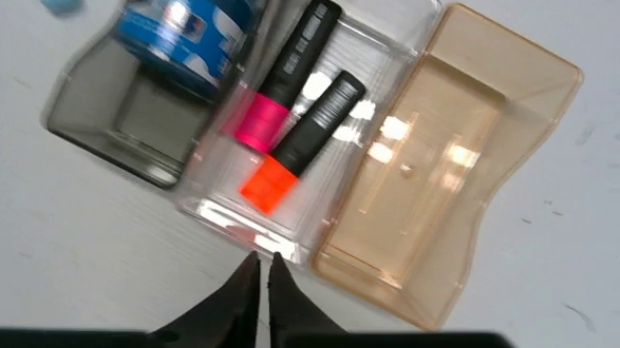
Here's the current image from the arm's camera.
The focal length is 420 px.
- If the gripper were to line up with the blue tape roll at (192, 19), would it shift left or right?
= left
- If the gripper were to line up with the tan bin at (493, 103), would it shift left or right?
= right
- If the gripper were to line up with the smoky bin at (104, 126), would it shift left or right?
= left
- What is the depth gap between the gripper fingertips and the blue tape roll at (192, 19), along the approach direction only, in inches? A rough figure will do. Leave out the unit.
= 5
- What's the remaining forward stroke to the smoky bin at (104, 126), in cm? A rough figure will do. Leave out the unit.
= 14
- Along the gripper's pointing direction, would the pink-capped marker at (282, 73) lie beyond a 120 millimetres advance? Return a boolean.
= True
